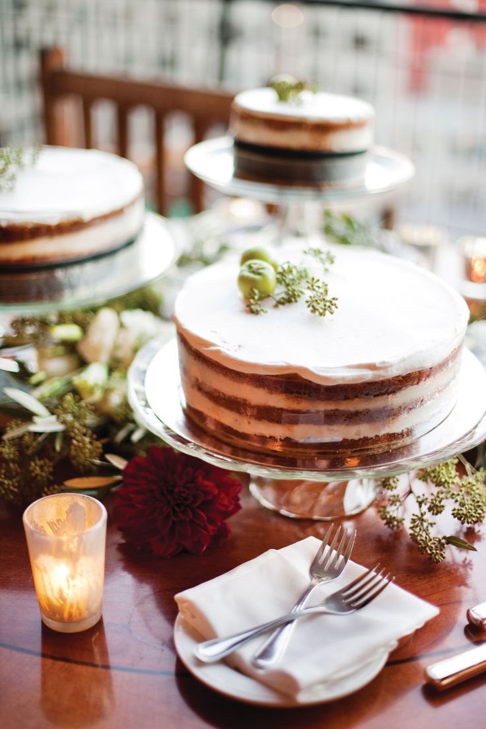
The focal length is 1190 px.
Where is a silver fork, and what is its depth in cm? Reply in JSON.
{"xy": [328, 607], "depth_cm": 84.5}
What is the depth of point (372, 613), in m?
0.843
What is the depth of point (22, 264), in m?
1.154
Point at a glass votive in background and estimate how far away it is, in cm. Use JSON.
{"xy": [67, 559], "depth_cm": 83.0}
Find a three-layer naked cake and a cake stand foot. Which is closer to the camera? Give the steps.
Three-layer naked cake: pixel (323, 358), depth ≈ 91.0 cm
Cake stand foot: pixel (314, 496), depth ≈ 100.8 cm
Comparison: 91.0 < 100.8
Closer to the camera: three-layer naked cake
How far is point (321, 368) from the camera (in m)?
0.894
